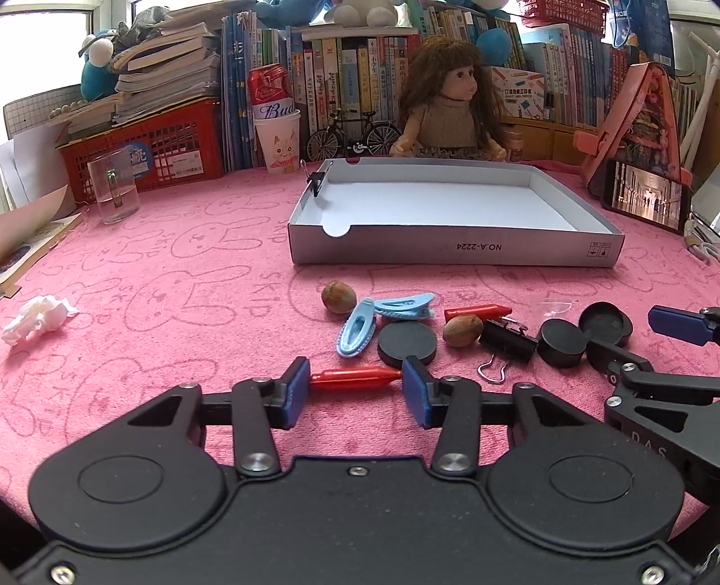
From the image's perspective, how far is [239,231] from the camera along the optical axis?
0.337 metres

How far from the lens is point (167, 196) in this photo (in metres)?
0.488

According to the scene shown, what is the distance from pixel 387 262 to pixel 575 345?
15.4cm

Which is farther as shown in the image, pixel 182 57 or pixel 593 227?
pixel 182 57

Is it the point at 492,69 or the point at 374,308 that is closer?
the point at 374,308

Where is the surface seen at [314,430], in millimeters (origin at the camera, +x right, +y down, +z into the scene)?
(-21, 69, 147)

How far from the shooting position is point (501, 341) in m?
0.178

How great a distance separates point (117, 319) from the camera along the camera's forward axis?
217 millimetres

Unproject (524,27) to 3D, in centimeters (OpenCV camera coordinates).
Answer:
(38.6, -59.5, 53.3)

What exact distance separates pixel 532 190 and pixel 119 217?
0.613m

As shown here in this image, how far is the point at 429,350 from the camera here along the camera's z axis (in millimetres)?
179

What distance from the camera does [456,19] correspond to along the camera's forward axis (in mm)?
481

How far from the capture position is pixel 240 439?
0.222 ft

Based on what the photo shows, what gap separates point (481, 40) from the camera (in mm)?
471

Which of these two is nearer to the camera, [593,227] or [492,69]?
[593,227]

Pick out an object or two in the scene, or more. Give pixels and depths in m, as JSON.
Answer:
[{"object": "shallow grey box", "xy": [450, 252], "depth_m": 0.256}, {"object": "pink worktop", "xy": [180, 288], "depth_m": 0.250}, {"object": "red crayon-like stick", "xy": [356, 379], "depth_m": 0.160}, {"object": "black binder clip", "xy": [317, 182], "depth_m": 0.357}]

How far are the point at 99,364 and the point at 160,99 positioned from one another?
1.640 ft

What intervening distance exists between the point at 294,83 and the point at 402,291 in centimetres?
48.4
